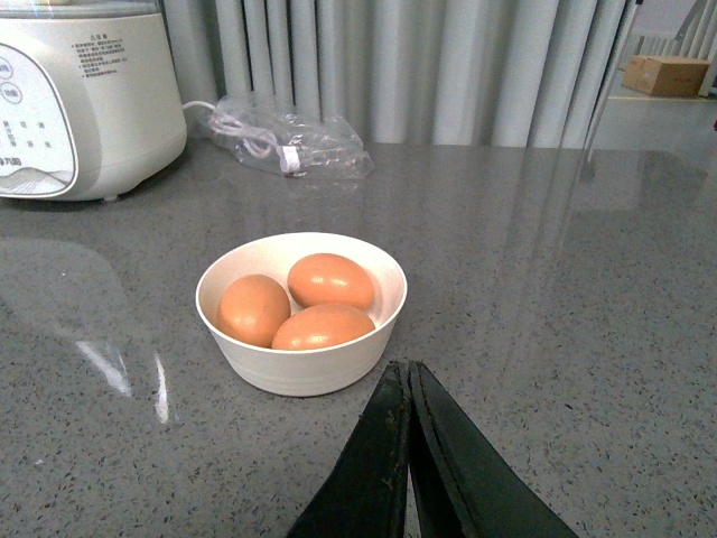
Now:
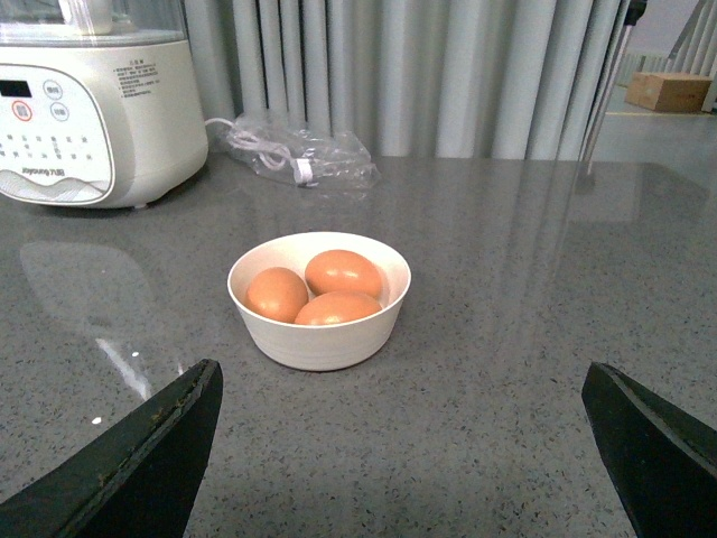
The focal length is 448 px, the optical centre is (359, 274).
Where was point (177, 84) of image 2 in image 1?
[149, 63]
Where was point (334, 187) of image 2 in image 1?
[323, 177]
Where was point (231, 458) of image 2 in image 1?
[195, 510]
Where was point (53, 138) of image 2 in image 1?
[5, 123]
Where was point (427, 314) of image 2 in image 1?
[424, 325]
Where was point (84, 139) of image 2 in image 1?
[41, 124]
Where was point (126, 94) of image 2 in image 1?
[87, 74]
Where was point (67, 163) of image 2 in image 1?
[23, 151]
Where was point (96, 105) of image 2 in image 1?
[53, 86]
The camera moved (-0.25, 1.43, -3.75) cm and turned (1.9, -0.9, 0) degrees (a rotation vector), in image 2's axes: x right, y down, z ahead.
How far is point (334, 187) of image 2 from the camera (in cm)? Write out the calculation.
Same point in image 1: (323, 177)
Lens distortion: small
Without the rotation = (323, 177) rotated by (-1.9, 0.9, 0) degrees = (330, 193)
Disparity in y = 193 − 187 = 6 px, too small to triangulate
Estimated depth ≈ 57.3 cm
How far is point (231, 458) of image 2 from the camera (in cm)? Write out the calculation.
Same point in image 1: (195, 510)
Lens distortion: small
Without the rotation = (195, 510) rotated by (-1.9, 0.9, 0) degrees = (200, 528)
Disparity in y = 528 − 458 = 70 px
Pixels from centre = 528 − 274 = 254 px
Depth = (focal length × move down − pixels from centre × move ahead) / disparity = (448 × 1.43 − 254 × (-3.75)) / 70 = (640.64 − (-952.5)) / 70 = 1593.14 / 70 = 22.8 cm
